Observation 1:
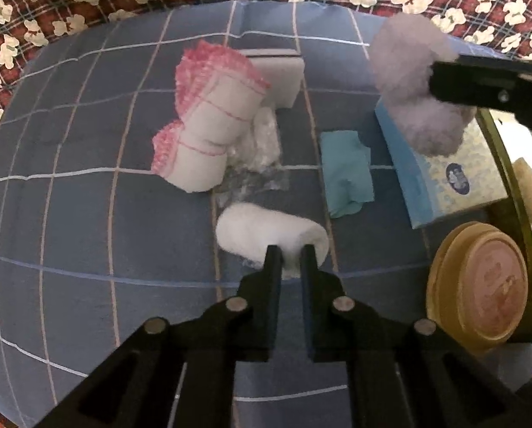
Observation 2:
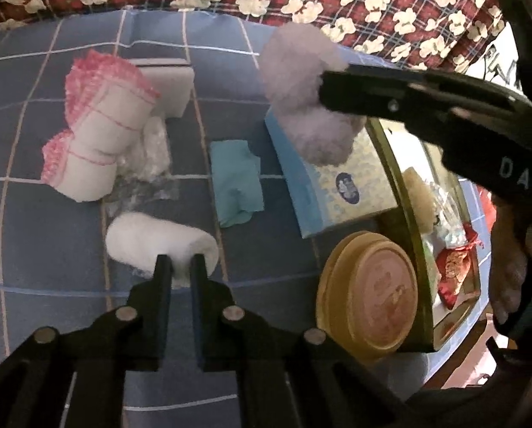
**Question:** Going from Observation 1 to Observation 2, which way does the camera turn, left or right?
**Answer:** right

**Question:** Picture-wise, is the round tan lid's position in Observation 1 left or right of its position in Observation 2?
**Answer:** right

